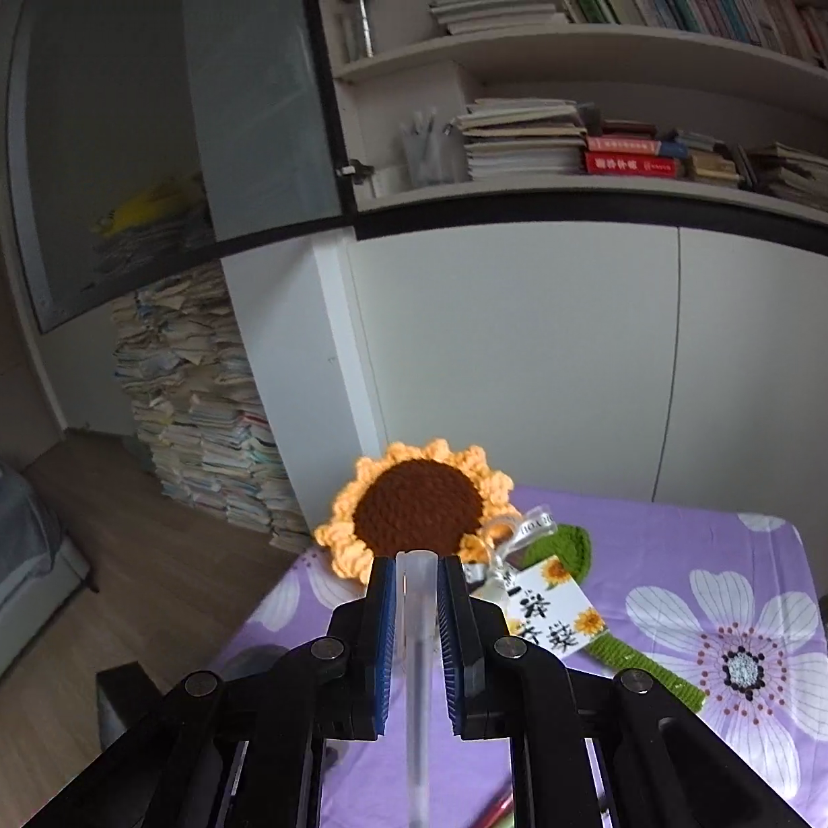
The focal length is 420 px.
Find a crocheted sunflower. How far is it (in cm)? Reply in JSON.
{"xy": [431, 497], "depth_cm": 39.4}
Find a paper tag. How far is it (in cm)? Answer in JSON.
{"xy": [546, 612], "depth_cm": 31.8}
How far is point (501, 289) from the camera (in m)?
0.573
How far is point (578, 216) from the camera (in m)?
0.475
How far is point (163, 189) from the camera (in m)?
0.332
